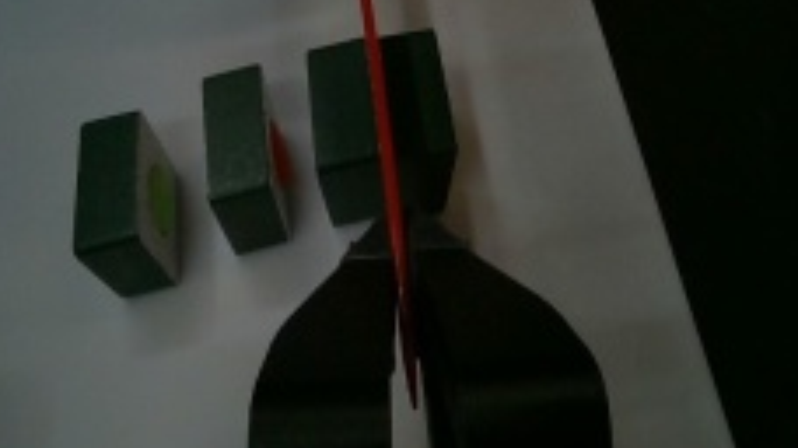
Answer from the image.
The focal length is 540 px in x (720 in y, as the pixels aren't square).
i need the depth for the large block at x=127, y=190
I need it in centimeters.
Approximately 15.4 cm.
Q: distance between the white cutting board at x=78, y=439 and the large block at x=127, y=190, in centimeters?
Approximately 5.9 cm.
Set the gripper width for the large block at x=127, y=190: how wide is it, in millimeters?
Approximately 31 mm.
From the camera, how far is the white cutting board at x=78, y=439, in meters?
Approximately 0.160 m.
